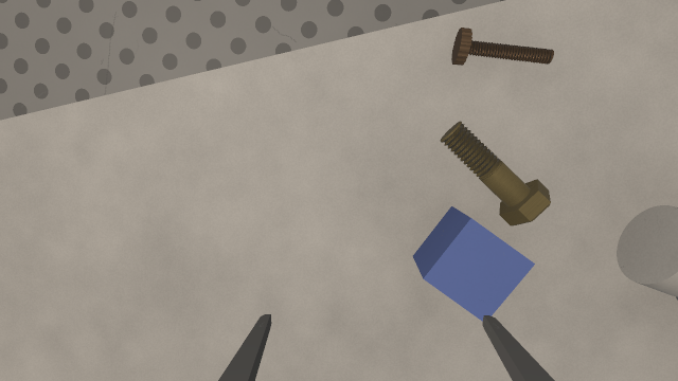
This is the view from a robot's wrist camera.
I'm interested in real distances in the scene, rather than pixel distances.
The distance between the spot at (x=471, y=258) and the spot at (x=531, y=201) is 3 cm.
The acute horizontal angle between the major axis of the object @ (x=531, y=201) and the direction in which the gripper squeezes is 44°.
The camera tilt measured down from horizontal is 82°.
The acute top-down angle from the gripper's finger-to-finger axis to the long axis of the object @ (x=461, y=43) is 8°.
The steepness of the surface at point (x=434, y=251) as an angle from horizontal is 90°.
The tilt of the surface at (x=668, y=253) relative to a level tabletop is 90°.
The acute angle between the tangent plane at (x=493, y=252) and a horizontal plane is 0°.
